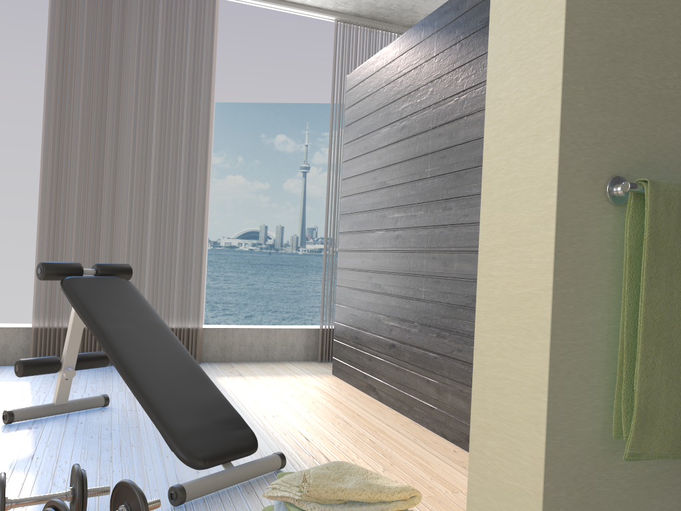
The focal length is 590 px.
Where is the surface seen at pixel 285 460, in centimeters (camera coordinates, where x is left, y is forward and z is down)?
(21, 226, 79)

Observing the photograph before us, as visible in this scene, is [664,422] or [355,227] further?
[355,227]

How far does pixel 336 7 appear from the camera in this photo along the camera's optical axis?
456 centimetres

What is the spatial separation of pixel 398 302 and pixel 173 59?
2.48 m

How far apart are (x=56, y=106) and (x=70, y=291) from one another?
79.1 inches

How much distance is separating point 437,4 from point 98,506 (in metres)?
3.98

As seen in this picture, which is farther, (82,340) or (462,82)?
(82,340)

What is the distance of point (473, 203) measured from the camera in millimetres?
2652

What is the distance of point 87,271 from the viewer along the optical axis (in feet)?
8.96

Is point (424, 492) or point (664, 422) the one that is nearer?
point (664, 422)

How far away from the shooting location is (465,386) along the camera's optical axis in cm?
265

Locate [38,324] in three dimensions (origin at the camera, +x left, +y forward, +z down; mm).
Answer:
(2036, 3973, 464)

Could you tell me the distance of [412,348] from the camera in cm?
312

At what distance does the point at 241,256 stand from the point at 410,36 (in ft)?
105

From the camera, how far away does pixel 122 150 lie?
414 centimetres

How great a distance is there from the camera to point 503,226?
1.01 metres

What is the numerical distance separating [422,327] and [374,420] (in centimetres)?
54

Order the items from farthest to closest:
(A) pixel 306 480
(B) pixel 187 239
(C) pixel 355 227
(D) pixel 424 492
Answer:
(B) pixel 187 239, (C) pixel 355 227, (D) pixel 424 492, (A) pixel 306 480

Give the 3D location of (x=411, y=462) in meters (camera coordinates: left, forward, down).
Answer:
(-0.29, 2.43, 0.85)

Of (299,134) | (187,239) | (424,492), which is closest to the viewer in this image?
(424,492)

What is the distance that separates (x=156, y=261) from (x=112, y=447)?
6.44 ft

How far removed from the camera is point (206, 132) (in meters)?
4.35

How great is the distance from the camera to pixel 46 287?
396 centimetres
